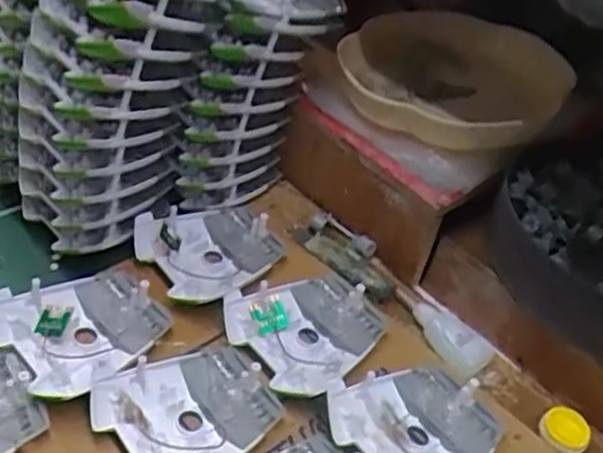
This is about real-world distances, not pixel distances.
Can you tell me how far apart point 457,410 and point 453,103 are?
0.286 metres

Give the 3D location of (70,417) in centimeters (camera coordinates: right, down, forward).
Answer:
(-14.5, 12.0, 42.4)

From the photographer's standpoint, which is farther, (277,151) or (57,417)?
(277,151)

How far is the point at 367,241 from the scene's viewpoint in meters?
0.585

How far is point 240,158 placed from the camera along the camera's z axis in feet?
1.905

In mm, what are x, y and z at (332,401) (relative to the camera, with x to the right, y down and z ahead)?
(20, 114, 448)

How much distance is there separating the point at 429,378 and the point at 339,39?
1.034 feet

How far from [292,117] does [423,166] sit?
0.426 ft

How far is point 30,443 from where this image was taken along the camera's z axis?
41.1 cm

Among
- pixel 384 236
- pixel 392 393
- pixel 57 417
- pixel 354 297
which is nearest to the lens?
pixel 57 417

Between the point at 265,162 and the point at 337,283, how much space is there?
140mm

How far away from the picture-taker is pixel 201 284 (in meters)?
0.510

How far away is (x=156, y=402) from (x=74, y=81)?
8.80 inches

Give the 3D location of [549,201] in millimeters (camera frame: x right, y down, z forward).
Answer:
(198, -21, 553)

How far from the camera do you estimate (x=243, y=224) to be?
0.570 m

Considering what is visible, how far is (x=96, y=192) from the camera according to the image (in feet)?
1.673

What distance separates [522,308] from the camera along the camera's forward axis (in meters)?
0.516

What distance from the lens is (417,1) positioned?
811 mm

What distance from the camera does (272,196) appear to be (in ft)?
2.102

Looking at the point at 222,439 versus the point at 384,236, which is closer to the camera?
the point at 222,439

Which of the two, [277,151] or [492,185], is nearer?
[492,185]

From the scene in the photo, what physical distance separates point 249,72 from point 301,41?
5.2cm

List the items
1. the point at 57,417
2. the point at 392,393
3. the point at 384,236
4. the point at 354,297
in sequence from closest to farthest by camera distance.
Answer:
the point at 57,417, the point at 392,393, the point at 354,297, the point at 384,236
